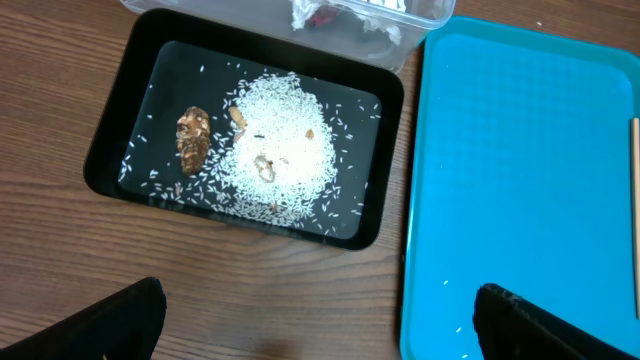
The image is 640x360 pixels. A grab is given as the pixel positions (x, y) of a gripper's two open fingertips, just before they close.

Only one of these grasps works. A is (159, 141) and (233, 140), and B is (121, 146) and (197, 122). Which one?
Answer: A

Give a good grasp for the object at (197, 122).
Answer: [[171, 145], [221, 141]]

